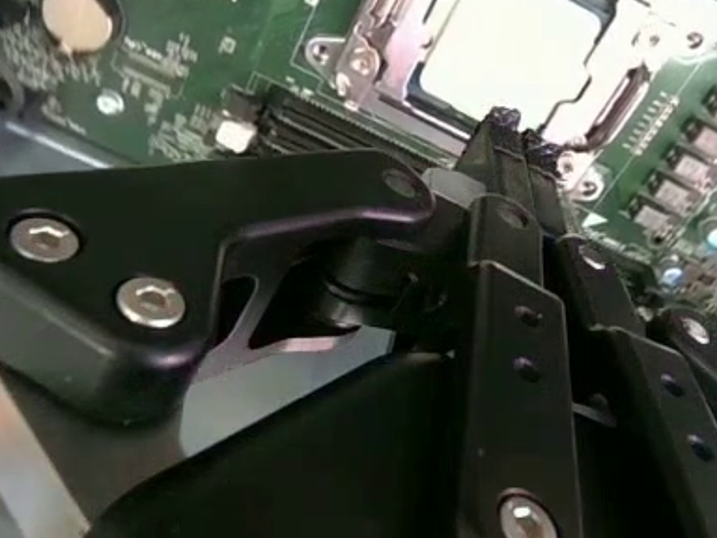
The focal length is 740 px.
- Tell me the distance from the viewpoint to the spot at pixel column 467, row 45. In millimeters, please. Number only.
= 203
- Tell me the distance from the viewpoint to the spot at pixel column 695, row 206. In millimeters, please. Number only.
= 230
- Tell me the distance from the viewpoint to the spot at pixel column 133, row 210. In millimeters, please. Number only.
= 84
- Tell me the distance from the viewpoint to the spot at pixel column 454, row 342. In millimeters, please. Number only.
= 90
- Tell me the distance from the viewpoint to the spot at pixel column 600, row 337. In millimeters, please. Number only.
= 99
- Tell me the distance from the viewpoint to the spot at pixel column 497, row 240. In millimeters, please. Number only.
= 109
